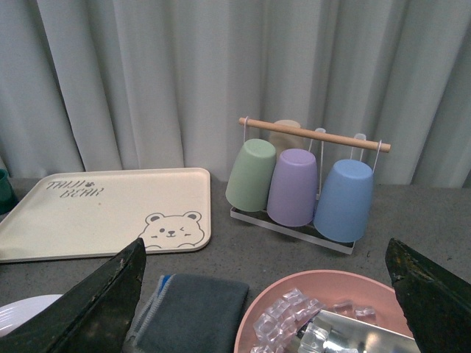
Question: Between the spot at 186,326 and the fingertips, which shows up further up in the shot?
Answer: the fingertips

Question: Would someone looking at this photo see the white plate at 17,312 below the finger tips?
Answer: yes

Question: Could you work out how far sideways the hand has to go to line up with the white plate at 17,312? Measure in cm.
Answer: 28.0 centimetres left

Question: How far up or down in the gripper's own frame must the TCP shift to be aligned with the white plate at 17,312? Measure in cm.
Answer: 25.4 centimetres down

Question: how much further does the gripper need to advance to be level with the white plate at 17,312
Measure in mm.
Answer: 152 millimetres

